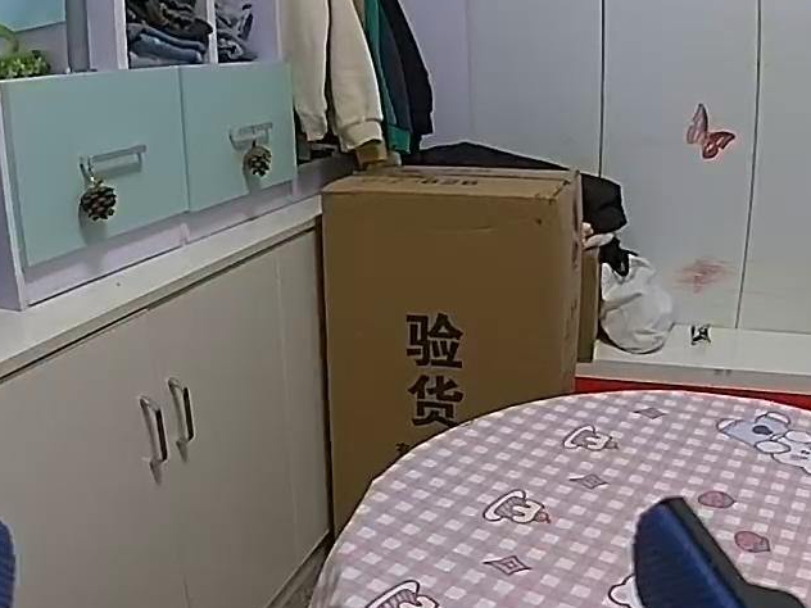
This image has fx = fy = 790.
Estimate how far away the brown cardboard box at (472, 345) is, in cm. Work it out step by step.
Actual span ≈ 47.8 cm
Endpoints: (326, 351), (577, 341)
Apparent span = sqrt((577 - 326)^2 + (351 - 341)^2) = 251 px
Depth = focal length * actual span / apparent span = 790 * 47.8 / 251 = 150.4 cm
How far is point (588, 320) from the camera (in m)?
1.716
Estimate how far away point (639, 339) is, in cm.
176.0
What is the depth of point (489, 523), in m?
0.598
